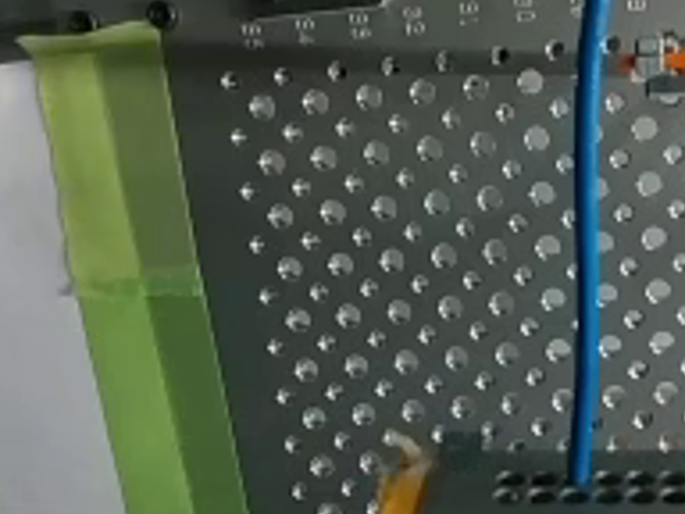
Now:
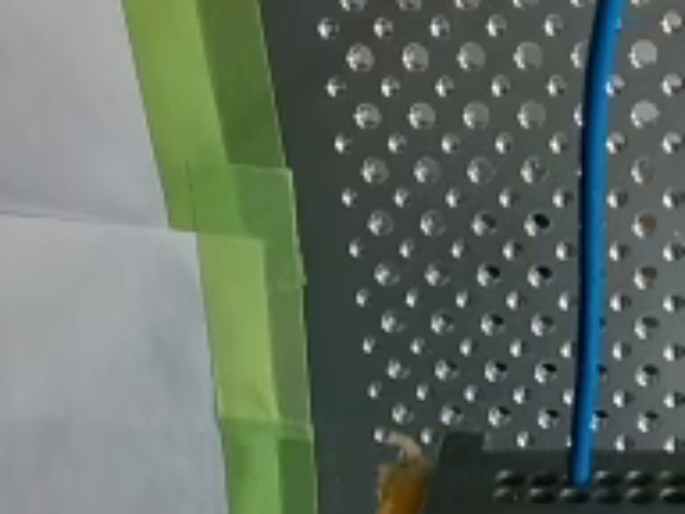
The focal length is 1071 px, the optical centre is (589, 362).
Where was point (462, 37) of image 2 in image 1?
[403, 396]
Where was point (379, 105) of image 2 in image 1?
[332, 456]
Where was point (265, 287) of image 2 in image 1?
out of view
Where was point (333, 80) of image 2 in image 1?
[290, 438]
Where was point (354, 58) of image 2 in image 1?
[309, 418]
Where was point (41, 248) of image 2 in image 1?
out of view
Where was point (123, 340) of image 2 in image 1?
out of view
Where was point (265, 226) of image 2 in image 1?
out of view
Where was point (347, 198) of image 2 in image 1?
out of view
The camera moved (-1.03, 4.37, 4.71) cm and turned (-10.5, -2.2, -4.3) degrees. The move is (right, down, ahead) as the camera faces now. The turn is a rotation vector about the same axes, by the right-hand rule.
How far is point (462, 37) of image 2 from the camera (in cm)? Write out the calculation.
Same point in image 1: (403, 396)
Lens distortion: small
Without the rotation = (403, 396) rotated by (10.5, 2.2, 4.3) degrees = (449, 186)
Disparity in y = 186 - 37 = 149 px
Pixels from centre = 186 - 362 = -176 px
Depth = (focal length · move down - pixels from centre · move ahead) / disparity = (1071 · 4.37 - (-176) · 4.71) / 149 = (4680.27 - (-828.96)) / 149 = 5509.23 / 149 = 37.0 cm
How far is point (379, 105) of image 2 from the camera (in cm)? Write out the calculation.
Same point in image 1: (332, 456)
Lens distortion: small
Without the rotation = (332, 456) rotated by (10.5, 2.2, 4.3) degrees = (376, 241)
Disparity in y = 241 - 105 = 136 px
Pixels from centre = 241 - 362 = -121 px
Depth = (focal length · move down - pixels from centre · move ahead) / disparity = (1071 · 4.37 - (-121) · 4.71) / 136 = (4680.27 - (-569.91)) / 136 = 5250.18 / 136 = 38.6 cm
